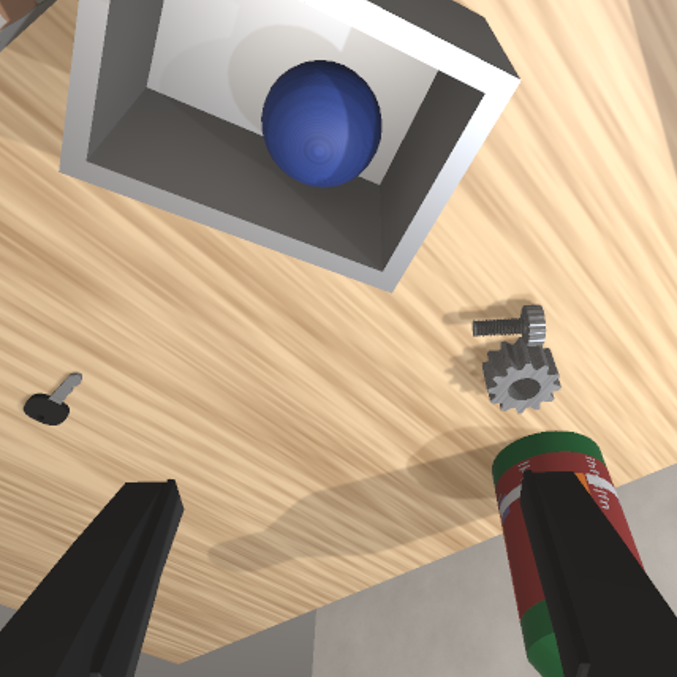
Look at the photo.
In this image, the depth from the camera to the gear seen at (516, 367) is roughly 10.8 inches.
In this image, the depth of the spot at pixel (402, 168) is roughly 8.0 inches.
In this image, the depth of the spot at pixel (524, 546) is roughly 11.7 inches.
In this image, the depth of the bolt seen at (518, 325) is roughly 10.4 inches.
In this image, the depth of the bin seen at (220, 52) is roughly 7.9 inches.
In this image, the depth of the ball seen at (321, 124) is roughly 6.9 inches.
